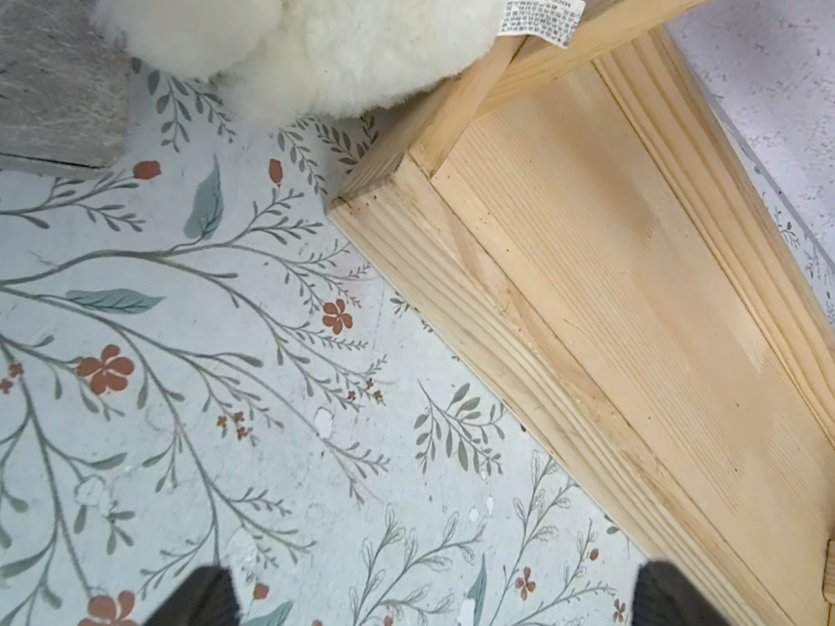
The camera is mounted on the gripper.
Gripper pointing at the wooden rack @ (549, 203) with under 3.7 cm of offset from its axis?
Nope

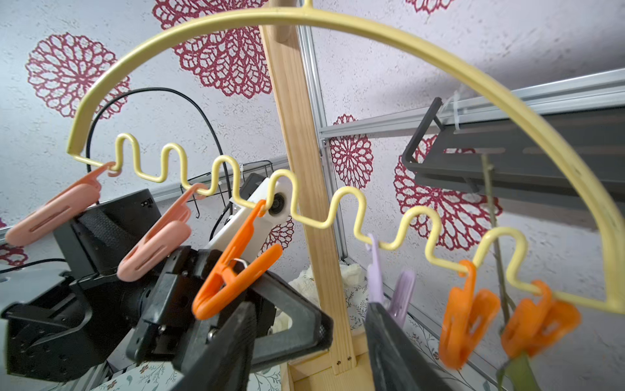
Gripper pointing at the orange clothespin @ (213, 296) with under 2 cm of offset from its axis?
Nope

